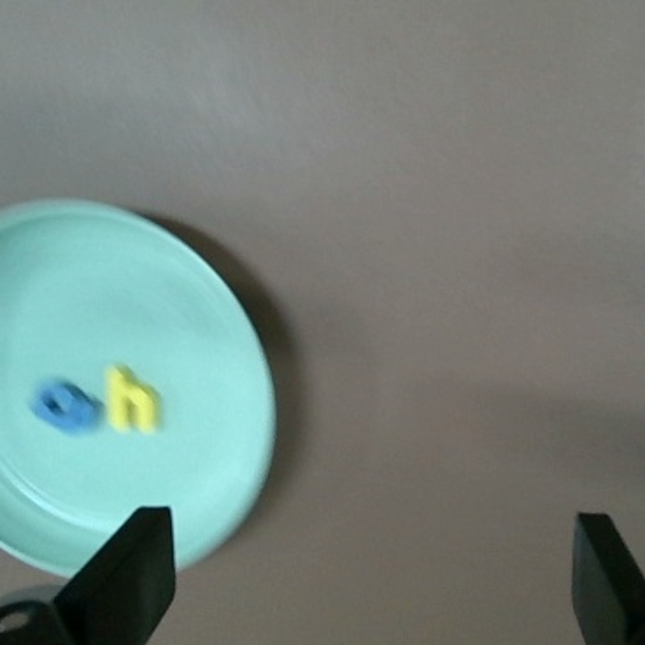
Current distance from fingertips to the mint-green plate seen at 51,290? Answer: 27.6 centimetres
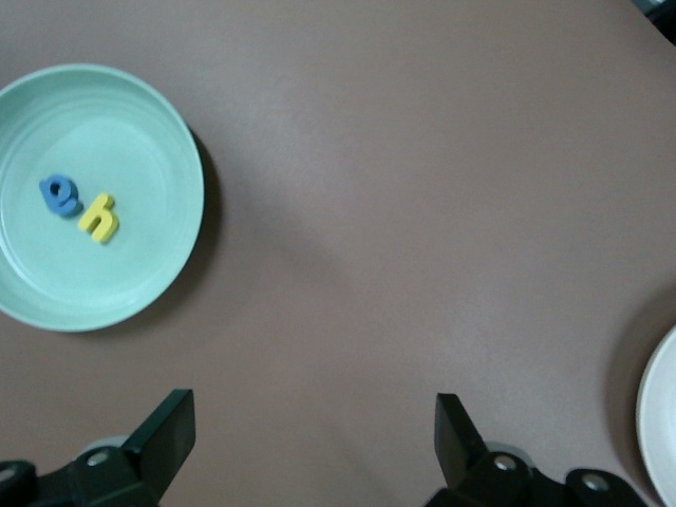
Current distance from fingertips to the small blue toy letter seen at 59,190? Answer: 29.6 centimetres
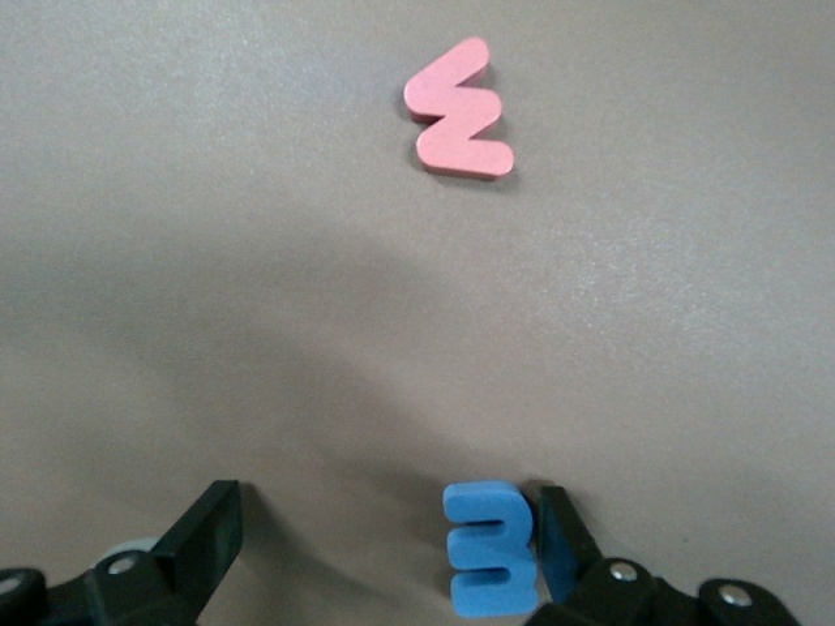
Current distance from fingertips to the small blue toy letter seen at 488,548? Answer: 4.0 centimetres
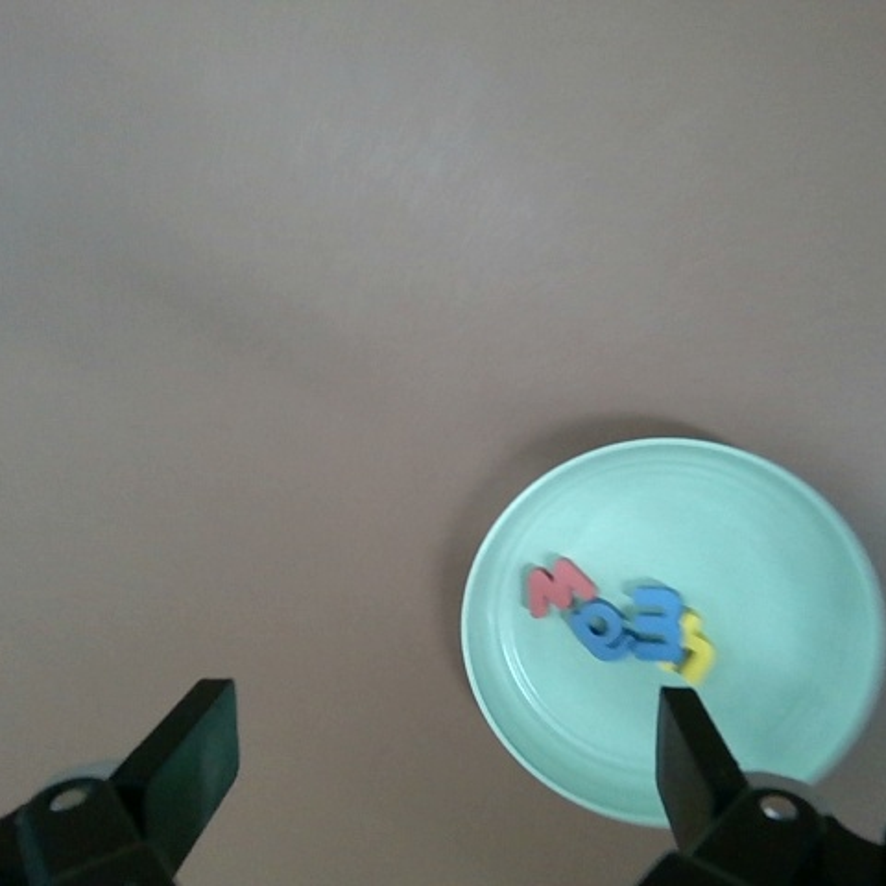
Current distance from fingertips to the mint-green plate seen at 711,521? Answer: 22.6 centimetres
